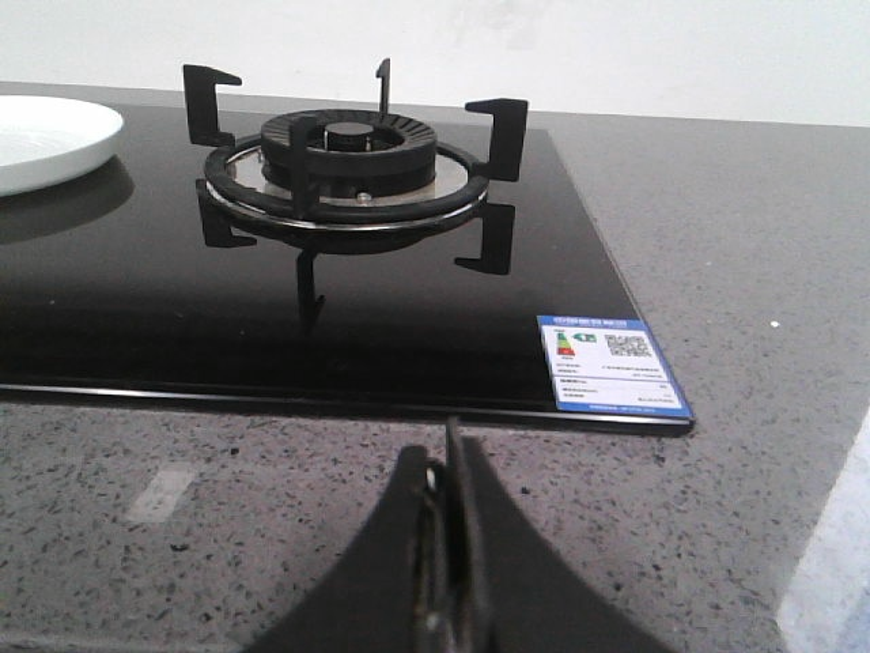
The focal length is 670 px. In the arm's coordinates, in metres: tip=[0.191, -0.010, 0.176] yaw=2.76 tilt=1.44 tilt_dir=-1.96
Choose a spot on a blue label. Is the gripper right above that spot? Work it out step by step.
Blue label: pixel (611, 365)
Going straight down, the gripper lands: below the picture
Error right in the picture ≈ 0.066 m
Error up in the picture ≈ 0.129 m
Picture right, in the arm's axes = (cos(yaw), sin(yaw)) = (cos(2.76), sin(2.76)) = (-0.928, 0.372)
Picture up, in the arm's axes = (-sin(yaw), cos(yaw)) = (-0.372, -0.928)
Move = error right * picture right + error up * picture up = 0.066 * (-0.928, 0.372) + 0.129 * (-0.372, -0.928) = (-0.109, -0.095) m
New position = tip + move = (0.191, -0.010) + (-0.109, -0.095) = (0.082, -0.105) m
Length of the move = sqrt((-0.109)^2 + (-0.095)^2) = 0.145 m
Lined up (within 0.02 m)? 0.145 >= 0.02, so no
